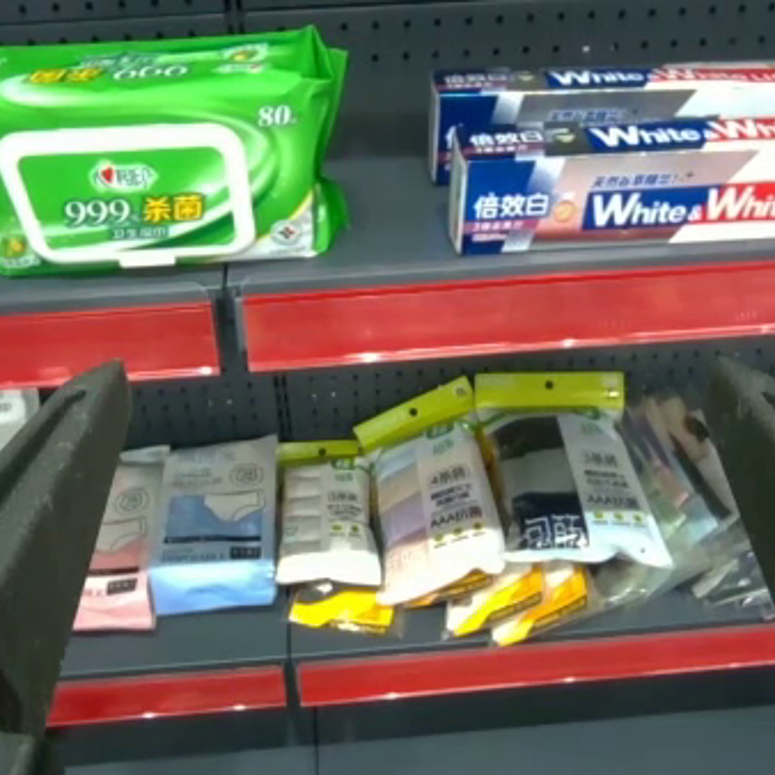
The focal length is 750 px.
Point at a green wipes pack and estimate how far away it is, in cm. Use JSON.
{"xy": [131, 150], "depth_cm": 35.2}
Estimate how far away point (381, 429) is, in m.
0.79
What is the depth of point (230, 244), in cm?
39.6
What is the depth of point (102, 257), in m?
0.40
